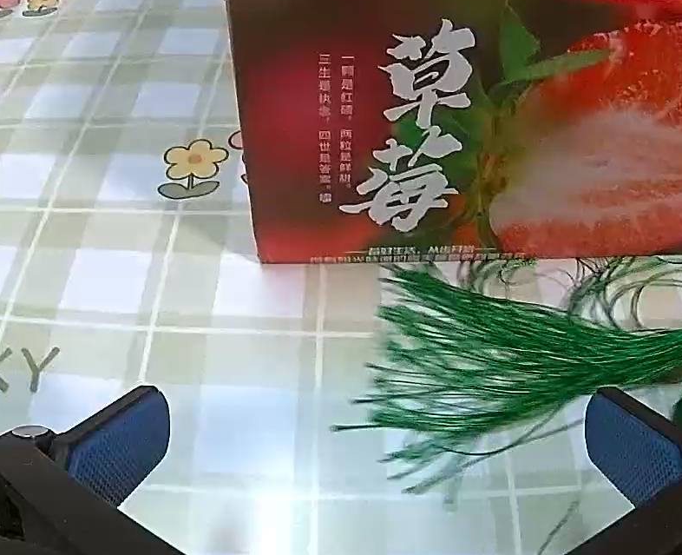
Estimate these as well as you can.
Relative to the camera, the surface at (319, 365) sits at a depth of 22.8 centimeters.
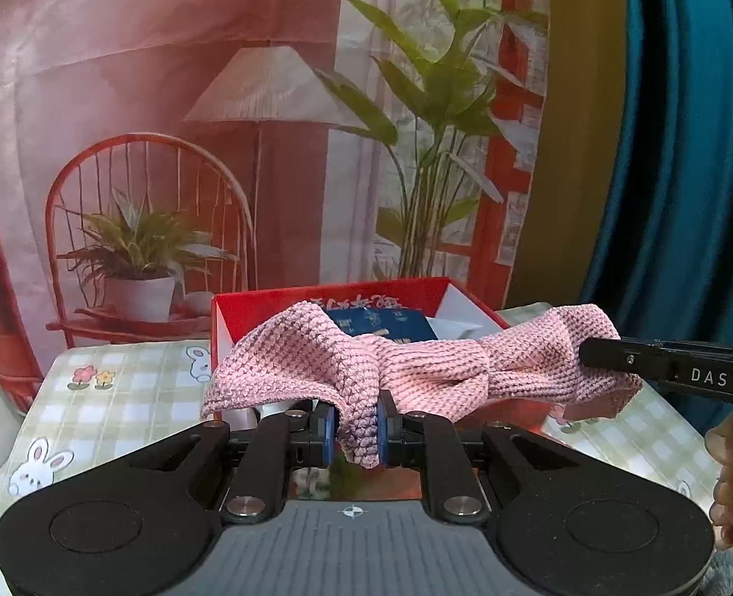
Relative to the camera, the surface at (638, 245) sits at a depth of 67.1 centimeters.
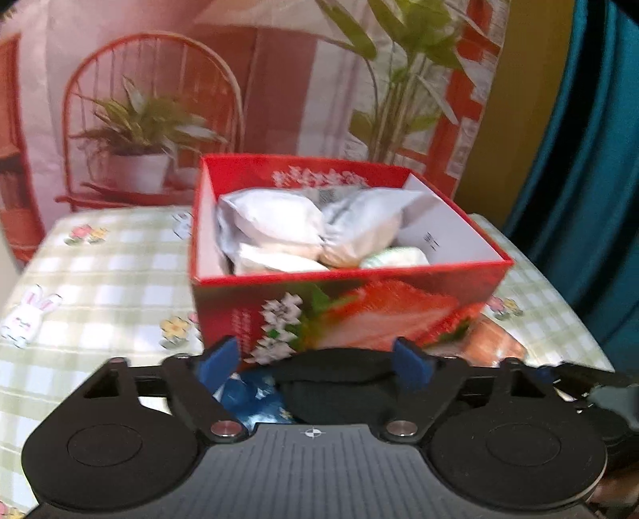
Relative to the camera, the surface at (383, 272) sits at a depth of 21.7 centimeters.
